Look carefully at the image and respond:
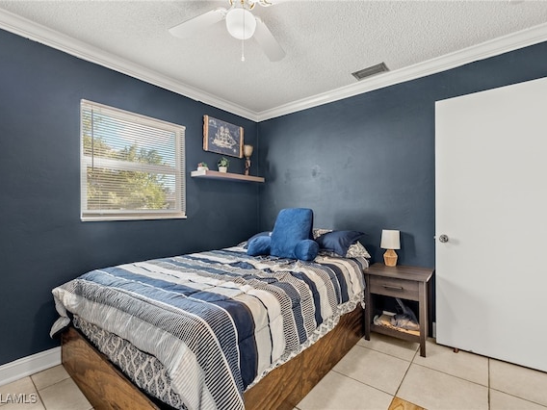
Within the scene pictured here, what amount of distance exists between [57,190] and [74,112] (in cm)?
67

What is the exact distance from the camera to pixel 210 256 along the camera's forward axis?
8.94 ft

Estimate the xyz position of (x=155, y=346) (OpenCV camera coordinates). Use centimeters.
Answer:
(-52, 63, 123)

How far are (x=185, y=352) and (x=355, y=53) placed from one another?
259cm

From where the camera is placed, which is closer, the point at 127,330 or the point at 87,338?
the point at 127,330

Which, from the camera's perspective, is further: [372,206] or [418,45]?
[372,206]

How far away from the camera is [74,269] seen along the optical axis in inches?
90.7

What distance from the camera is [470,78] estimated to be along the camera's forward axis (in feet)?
7.94

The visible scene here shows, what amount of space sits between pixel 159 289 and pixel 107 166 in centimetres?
148

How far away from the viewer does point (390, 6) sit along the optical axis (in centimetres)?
186

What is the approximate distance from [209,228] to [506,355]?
2999 mm

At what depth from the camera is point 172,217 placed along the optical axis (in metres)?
2.99

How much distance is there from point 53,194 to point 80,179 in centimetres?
23

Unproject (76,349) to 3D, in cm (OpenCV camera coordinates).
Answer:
(-133, 98, 189)

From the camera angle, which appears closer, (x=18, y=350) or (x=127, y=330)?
(x=127, y=330)

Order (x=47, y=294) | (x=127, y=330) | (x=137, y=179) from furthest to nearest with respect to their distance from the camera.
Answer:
(x=137, y=179), (x=47, y=294), (x=127, y=330)

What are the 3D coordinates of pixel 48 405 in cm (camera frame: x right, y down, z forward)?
(-139, 124, 173)

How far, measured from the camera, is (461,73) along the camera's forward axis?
2.46m

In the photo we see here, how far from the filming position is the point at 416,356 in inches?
87.1

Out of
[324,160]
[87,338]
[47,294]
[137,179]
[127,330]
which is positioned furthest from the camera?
[324,160]

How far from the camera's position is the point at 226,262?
95.8 inches

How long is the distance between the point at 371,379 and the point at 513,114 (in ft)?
7.37

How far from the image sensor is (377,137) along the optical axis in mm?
2943
